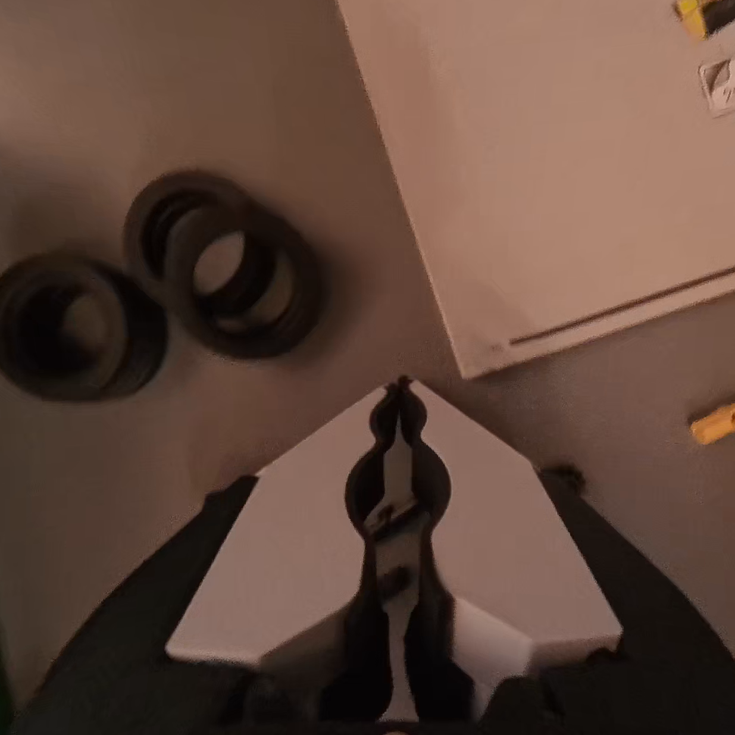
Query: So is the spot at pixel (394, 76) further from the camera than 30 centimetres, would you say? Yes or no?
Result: No.
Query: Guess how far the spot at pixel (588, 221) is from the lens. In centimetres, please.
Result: 15.0 centimetres.
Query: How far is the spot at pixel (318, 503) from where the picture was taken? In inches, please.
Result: 3.4 inches.
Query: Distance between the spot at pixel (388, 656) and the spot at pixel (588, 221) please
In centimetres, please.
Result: 15.6 centimetres.
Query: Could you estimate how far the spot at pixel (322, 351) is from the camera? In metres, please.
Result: 0.161 metres.
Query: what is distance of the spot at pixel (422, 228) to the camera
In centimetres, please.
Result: 15.7 centimetres.
